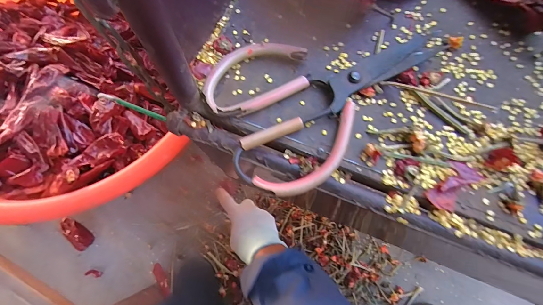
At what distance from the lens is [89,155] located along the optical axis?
43.7cm

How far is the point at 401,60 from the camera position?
22.9 cm

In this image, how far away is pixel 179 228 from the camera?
0.606 meters

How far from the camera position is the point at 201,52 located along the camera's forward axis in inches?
9.20

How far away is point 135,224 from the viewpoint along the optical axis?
0.610 m

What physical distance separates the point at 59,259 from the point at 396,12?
740 mm

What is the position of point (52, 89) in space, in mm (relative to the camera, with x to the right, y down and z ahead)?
(-365, -105, 471)

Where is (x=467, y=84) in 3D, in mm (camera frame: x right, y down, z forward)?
(163, -56, 235)

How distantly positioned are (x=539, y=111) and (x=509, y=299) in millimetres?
545

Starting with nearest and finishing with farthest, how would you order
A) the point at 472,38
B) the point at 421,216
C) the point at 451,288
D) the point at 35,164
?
1. the point at 421,216
2. the point at 472,38
3. the point at 35,164
4. the point at 451,288

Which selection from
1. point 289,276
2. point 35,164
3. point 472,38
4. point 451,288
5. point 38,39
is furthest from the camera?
point 451,288

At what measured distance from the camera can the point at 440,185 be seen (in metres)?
0.206

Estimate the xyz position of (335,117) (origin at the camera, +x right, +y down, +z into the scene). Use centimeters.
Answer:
(5.0, -2.8, 22.3)

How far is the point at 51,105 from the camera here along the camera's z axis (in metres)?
0.450

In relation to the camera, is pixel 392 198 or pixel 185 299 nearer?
pixel 392 198

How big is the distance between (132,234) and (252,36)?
0.532 m

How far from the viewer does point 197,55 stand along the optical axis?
231 mm

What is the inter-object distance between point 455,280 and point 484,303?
71 mm

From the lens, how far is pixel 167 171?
0.631 metres

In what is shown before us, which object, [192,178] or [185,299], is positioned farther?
[192,178]

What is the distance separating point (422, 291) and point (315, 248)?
0.780 ft

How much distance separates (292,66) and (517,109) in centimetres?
18.6
